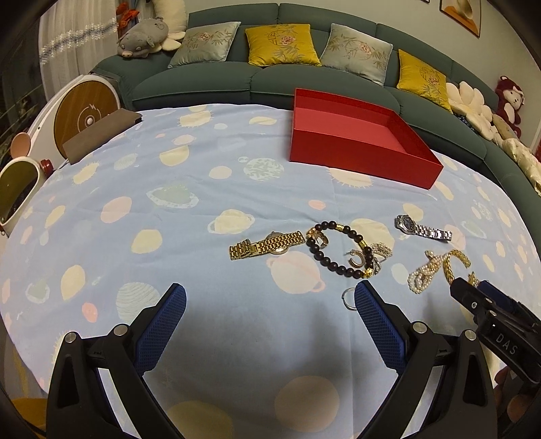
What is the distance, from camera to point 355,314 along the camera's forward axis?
0.151 metres

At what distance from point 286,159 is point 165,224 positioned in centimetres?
17.7

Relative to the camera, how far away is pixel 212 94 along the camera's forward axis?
0.802 meters

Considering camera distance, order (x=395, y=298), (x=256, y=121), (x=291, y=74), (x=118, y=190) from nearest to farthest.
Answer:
(x=395, y=298) → (x=118, y=190) → (x=256, y=121) → (x=291, y=74)

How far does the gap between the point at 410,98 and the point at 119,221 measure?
4.201 ft

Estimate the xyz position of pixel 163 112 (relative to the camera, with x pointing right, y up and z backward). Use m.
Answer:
(-0.256, 0.270, -0.394)

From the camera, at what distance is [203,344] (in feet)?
0.428

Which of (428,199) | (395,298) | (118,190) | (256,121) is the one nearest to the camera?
(395,298)

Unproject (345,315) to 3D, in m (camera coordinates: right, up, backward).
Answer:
(0.059, -0.071, -0.150)

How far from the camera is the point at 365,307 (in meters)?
0.096

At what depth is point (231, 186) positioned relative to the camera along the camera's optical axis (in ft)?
0.778

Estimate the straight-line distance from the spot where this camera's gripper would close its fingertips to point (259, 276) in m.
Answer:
0.041

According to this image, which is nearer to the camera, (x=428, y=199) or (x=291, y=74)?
(x=428, y=199)

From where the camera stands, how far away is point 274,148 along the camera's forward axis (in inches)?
11.60

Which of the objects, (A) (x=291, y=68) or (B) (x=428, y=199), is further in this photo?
(A) (x=291, y=68)

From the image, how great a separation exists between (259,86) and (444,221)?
877 mm

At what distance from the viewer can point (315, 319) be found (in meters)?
0.148

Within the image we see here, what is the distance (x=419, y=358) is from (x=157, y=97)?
1.232 metres

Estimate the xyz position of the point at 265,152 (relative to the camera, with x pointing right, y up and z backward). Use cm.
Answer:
(-0.9, 10.7, -28.7)

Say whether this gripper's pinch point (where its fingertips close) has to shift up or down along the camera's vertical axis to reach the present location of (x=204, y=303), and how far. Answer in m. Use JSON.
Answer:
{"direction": "down", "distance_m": 0.025}

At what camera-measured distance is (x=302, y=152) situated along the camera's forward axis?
25.9cm

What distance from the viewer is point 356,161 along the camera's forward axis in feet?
0.844

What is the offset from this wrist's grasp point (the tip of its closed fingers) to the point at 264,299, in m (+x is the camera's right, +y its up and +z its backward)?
(-0.005, -0.022, -0.027)

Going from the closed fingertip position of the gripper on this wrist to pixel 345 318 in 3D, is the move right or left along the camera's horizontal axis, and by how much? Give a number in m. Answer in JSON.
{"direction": "right", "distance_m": 0.059}

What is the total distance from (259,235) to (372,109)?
416 mm

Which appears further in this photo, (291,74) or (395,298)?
(291,74)

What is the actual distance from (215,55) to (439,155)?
1.252 metres
